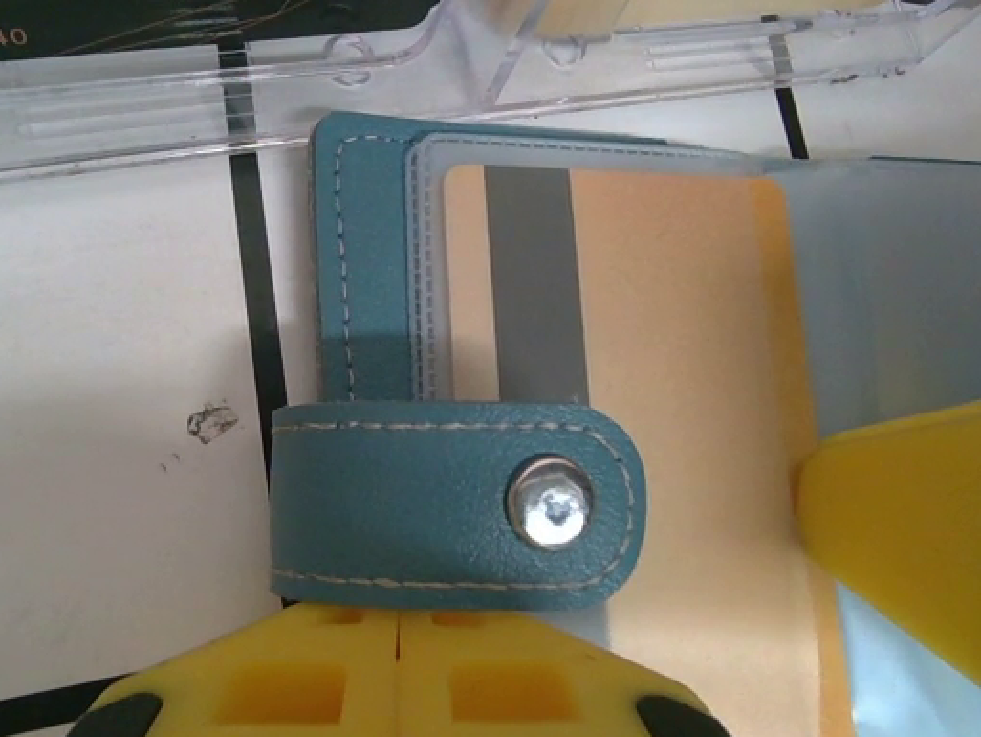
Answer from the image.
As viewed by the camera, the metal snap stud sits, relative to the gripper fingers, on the right.
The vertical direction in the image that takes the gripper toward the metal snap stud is up.
